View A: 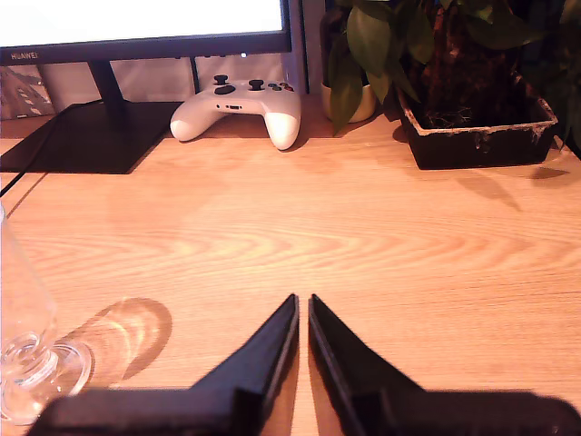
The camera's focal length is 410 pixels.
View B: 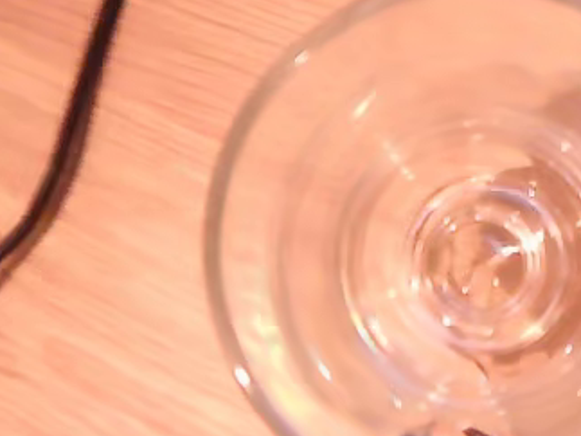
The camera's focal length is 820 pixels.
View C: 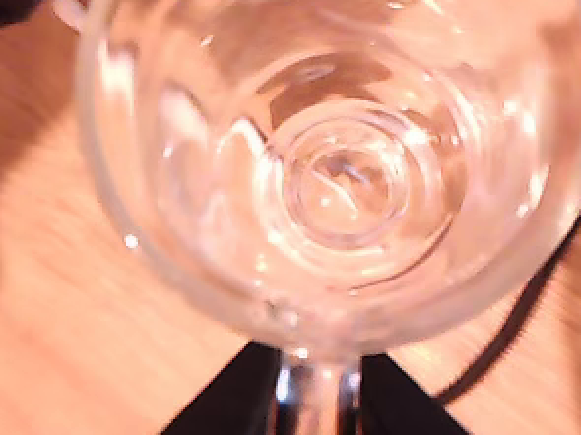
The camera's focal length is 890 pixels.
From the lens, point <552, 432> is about 237 mm away.
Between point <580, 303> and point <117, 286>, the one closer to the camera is point <580, 303>.
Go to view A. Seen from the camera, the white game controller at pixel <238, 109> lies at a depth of 478 mm.
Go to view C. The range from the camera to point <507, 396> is 242 mm.
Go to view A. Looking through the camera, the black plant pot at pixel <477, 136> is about 375 mm away.
